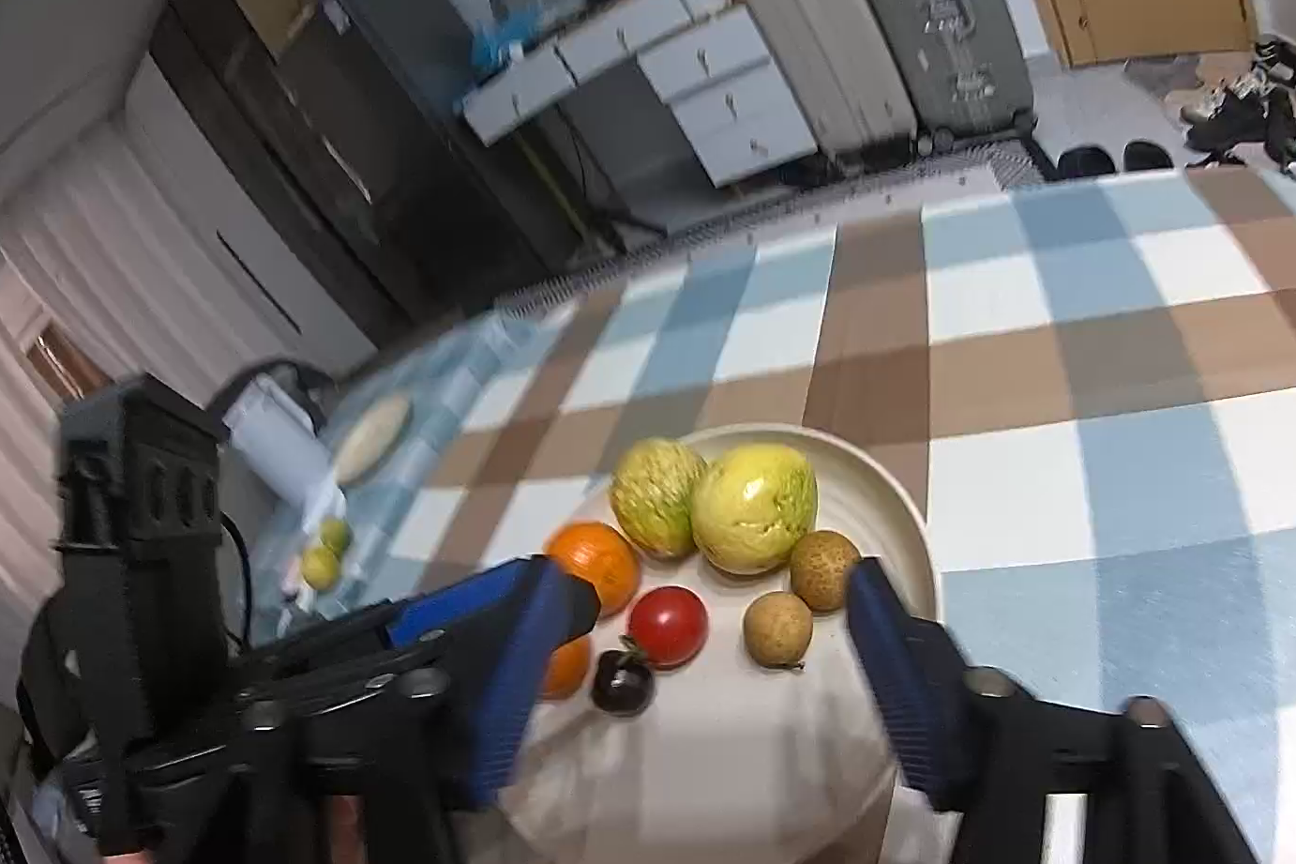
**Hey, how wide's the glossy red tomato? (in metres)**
0.031 meters.

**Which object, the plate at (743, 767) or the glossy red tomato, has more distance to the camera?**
The glossy red tomato.

